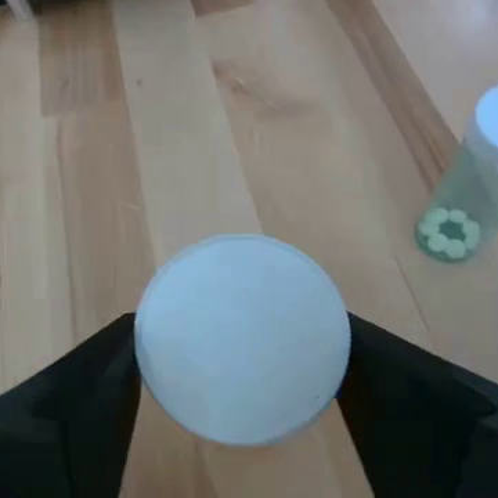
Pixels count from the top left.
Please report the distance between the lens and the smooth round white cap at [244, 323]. Approximately 9 centimeters
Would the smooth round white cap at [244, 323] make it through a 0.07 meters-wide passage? Yes
